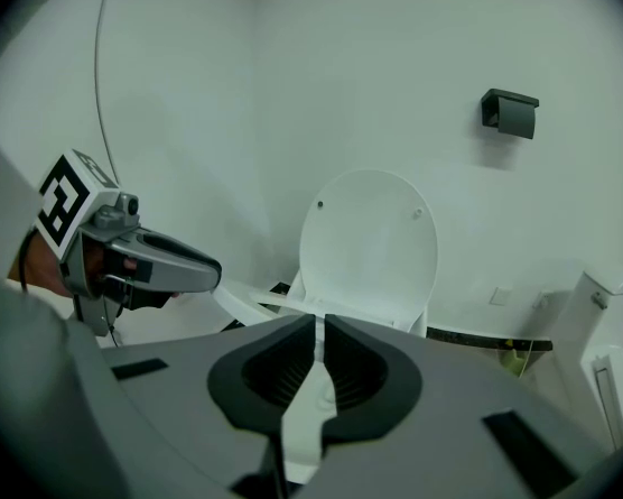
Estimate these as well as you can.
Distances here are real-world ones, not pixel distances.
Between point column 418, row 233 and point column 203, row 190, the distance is 0.830m.
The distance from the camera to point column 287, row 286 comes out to 1.189m.
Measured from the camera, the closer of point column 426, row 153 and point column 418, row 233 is point column 418, row 233.
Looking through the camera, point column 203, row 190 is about 0.665m away.
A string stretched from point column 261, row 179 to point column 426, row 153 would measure 0.840m.
